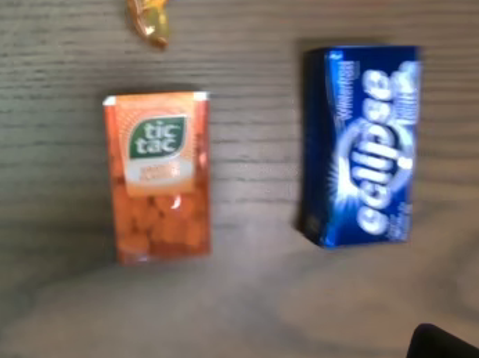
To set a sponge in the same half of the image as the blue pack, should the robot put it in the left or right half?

Right.

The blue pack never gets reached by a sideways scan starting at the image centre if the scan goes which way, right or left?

Left.

